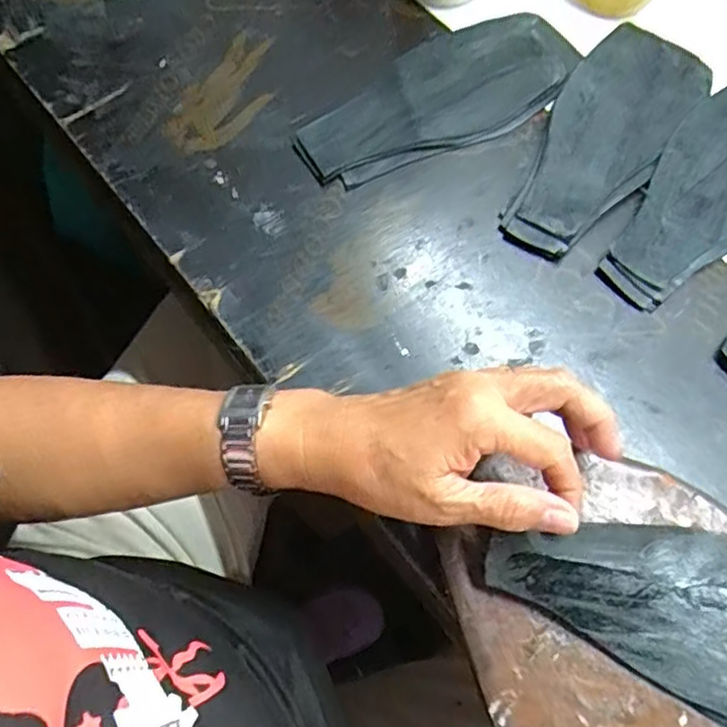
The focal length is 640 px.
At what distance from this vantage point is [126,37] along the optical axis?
46.1 cm

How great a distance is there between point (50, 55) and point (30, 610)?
41.8 cm

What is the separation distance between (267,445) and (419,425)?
74 mm

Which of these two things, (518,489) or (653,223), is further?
(653,223)

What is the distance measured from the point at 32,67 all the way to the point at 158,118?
0.127 metres

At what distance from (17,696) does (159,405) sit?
6.37 inches

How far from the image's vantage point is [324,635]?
3.273ft

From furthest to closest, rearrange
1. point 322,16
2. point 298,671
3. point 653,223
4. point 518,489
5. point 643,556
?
point 322,16, point 653,223, point 298,671, point 643,556, point 518,489

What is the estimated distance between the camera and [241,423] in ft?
1.027

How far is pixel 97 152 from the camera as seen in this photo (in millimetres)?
424

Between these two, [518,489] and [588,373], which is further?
[588,373]

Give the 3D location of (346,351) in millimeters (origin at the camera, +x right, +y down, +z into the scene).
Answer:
(-10, -7, 382)

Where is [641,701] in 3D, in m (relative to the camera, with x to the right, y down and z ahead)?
(0.131, 0.159, 0.302)

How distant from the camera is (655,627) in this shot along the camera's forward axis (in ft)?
1.014

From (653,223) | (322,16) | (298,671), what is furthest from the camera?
(322,16)

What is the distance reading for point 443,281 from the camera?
1.305ft

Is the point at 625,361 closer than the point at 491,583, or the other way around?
the point at 491,583

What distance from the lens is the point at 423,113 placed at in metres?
0.432

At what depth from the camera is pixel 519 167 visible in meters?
0.431

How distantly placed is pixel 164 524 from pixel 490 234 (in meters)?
0.299

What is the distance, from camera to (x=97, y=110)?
17.15 inches

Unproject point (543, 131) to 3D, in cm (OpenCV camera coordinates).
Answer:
(12.0, -15.4, 43.6)

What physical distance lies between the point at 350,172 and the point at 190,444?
0.686 feet
